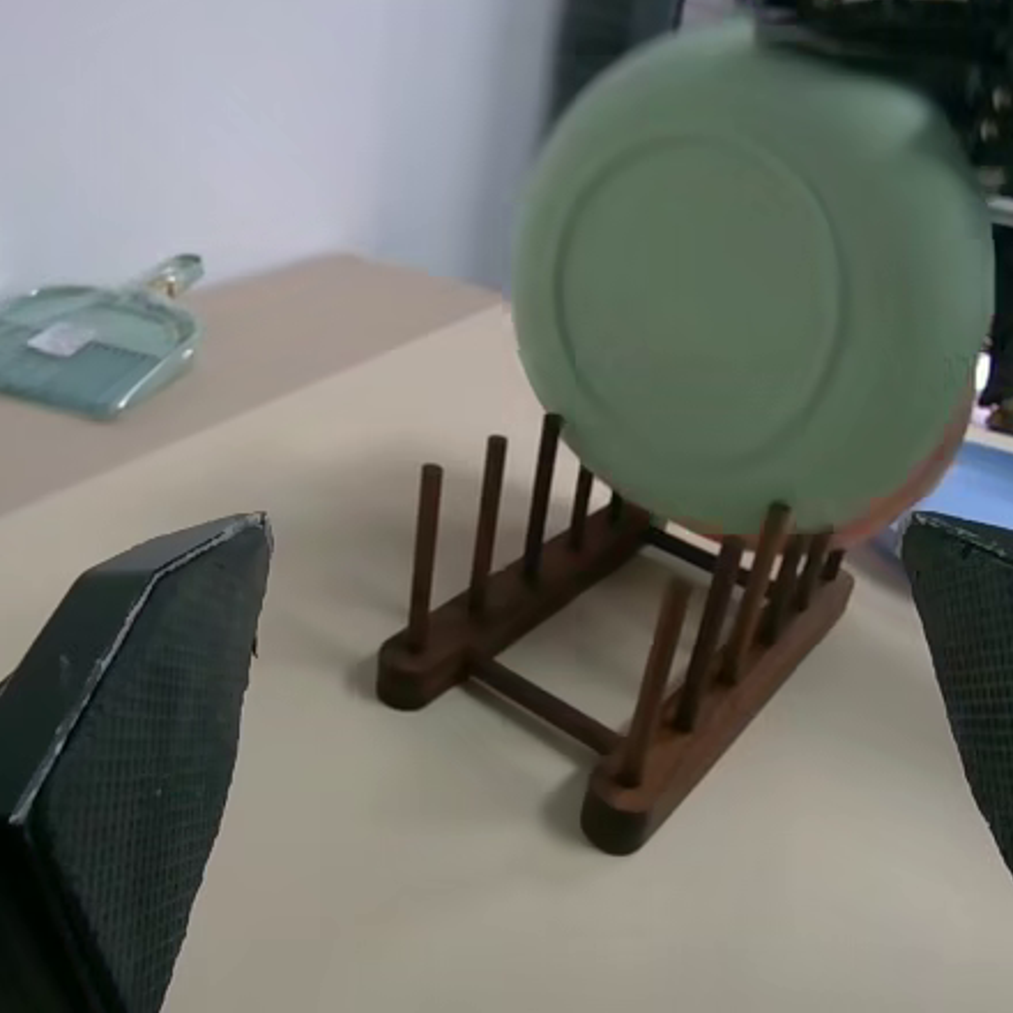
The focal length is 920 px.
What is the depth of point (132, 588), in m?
0.074
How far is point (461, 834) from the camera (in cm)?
28.9
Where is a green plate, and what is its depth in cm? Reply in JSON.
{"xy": [756, 286], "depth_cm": 31.0}
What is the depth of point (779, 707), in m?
0.368
